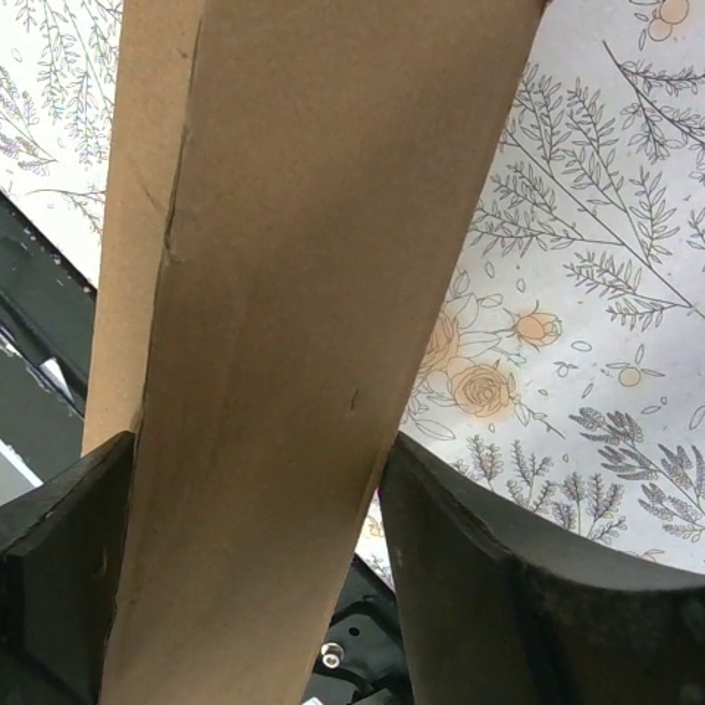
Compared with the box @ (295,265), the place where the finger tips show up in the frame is lower.
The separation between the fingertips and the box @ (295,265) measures 48 millimeters.
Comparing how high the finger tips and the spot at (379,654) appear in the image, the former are higher.
